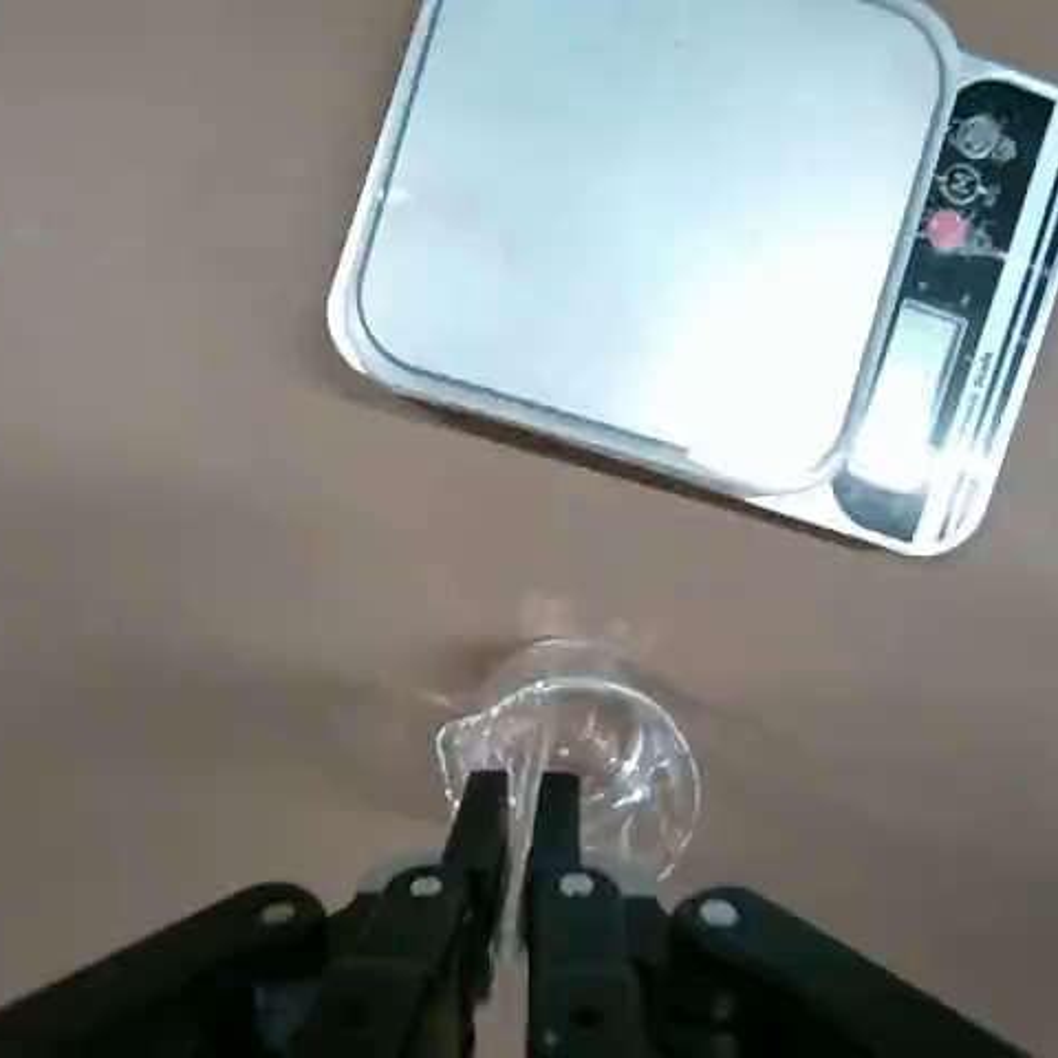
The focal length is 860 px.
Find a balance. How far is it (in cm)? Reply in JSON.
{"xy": [737, 247], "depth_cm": 23.5}
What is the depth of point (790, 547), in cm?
27.5
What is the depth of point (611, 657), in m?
0.27
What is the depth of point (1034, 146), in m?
0.25
